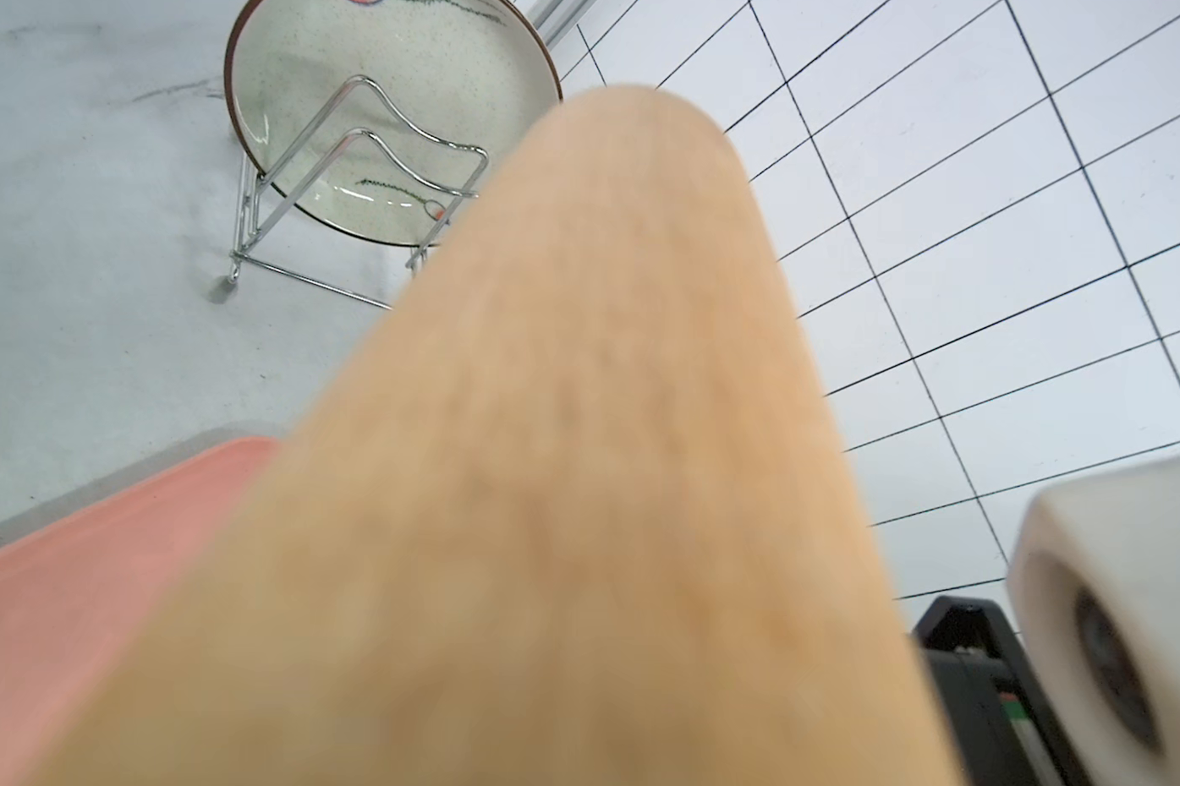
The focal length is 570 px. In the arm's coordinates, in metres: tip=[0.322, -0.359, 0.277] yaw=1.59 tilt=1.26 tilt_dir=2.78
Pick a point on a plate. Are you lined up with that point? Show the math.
Plate: at (382, 56)
Where the gripper would land if lowered straight down: (592, 732)
Gap right in the picture ≈ -0.045 m
Gap up in the picture ≈ 0.305 m
Picture right, in the arm's axes = (cos(yaw), sin(yaw)) = (cos(1.59), sin(1.59)) = (-0.019, 1.000)
Picture up, in the arm's axes = (-sin(yaw), cos(yaw)) = (-1.000, -0.019)
Move = gap right × picture right + gap up × picture up = -0.045 × (-0.019, 1.000) + 0.305 × (-1.000, -0.019) = (-0.304, -0.051) m
New position = tip + move = (0.322, -0.359) + (-0.304, -0.051) = (0.018, -0.410) m
Length of the move = √((-0.304)² + (-0.051)²) = 0.308 m
Lined up (within 0.02 m)? 0.308 ≥ 0.02, so no
